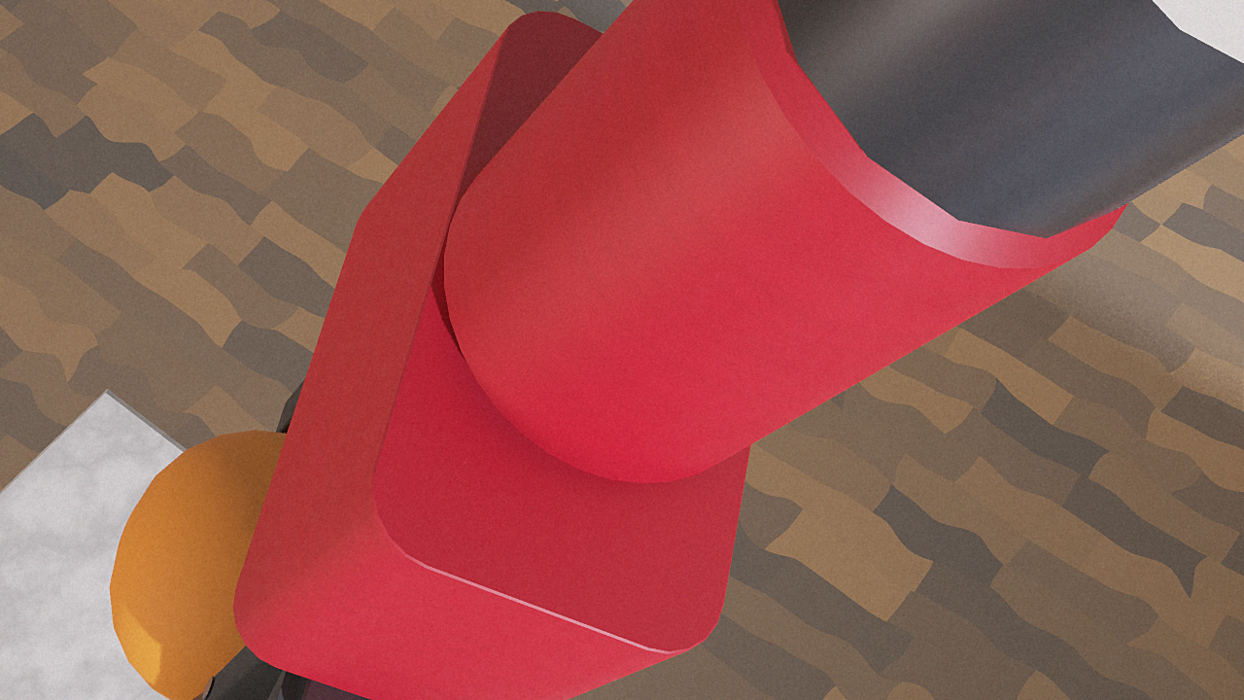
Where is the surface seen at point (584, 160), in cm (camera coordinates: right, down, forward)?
(-0.4, -2.1, 17.4)

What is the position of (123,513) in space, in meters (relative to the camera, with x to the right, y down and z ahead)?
(-0.174, 0.057, 0.559)

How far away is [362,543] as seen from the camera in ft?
0.654

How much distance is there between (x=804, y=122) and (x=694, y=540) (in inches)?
3.26

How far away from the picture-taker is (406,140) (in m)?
1.752

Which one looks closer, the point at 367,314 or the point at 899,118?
the point at 899,118

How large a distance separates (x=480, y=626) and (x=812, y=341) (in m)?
0.068

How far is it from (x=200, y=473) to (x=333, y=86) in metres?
1.513

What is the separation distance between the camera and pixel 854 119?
144 mm

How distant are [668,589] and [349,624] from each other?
0.148 feet

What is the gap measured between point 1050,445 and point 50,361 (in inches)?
39.55

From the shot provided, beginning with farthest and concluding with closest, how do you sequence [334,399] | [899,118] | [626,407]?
[334,399] → [626,407] → [899,118]

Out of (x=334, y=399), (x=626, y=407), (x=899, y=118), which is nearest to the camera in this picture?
(x=899, y=118)

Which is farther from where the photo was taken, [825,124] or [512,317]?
[512,317]

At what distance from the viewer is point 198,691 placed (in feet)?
1.064

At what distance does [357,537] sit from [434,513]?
0.011 m

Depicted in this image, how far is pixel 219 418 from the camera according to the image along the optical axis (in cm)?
158.4

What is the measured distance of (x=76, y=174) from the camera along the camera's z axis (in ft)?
5.663

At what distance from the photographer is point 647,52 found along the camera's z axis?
0.163 m

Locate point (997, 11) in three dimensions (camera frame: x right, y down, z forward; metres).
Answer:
(0.030, -0.027, 0.128)

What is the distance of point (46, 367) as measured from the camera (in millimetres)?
1611

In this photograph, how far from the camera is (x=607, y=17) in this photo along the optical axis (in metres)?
1.840
